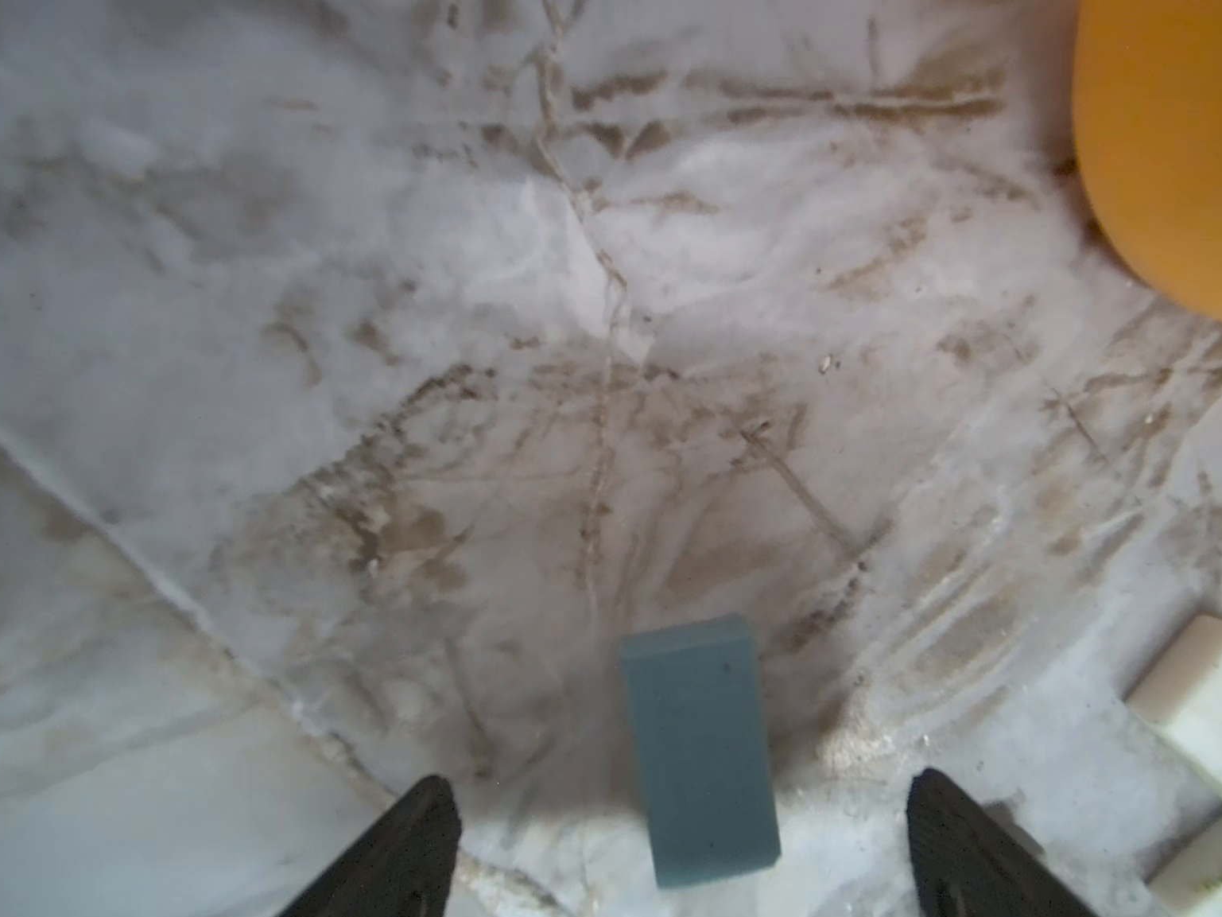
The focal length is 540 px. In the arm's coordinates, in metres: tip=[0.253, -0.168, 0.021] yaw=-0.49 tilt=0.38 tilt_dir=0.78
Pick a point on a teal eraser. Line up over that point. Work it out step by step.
Teal eraser: at (693, 829)
Going straight down, the gripper lands at: (682, 796)
Offset right in the image: about 0.002 m
Offset up in the image: about -0.006 m
Image right, in the arm's axes = (cos(yaw), sin(yaw)) = (cos(-0.49), sin(-0.49)) = (0.882, -0.471)
Image up, in the arm's axes = (-sin(yaw), cos(yaw)) = (0.471, 0.882)
Move = offset right * image right + offset up * image up = 0.002 * (0.882, -0.471) + (-0.006) * (0.471, 0.882) = (-0.001, -0.006) m
New position = tip + move = (0.253, -0.168) + (-0.001, -0.006) = (0.252, -0.174) m
Length of the move = sqrt((-0.001)^2 + (-0.006)^2) = 0.006 m
Lined up before the move (within 0.02 m)? 0.006 < 0.02, so yes
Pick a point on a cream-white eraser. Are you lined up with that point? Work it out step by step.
Cream-white eraser: at (1218, 701)
Going straight down, the gripper lands at: (682, 796)
Offset right in the image: about 0.107 m
Offset up in the image: about 0.010 m
Image right, in the arm's axes = (cos(yaw), sin(yaw)) = (cos(-0.49), sin(-0.49)) = (0.882, -0.471)
Image up, in the arm's axes = (-sin(yaw), cos(yaw)) = (0.471, 0.882)
Move = offset right * image right + offset up * image up = 0.107 * (0.882, -0.471) + 0.010 * (0.471, 0.882) = (0.099, -0.042) m
New position = tip + move = (0.253, -0.168) + (0.099, -0.042) = (0.352, -0.210) m
Length of the move = sqrt(0.099^2 + (-0.042)^2) = 0.108 m
Lined up (within 0.02 m)? 0.108 >= 0.02, so no
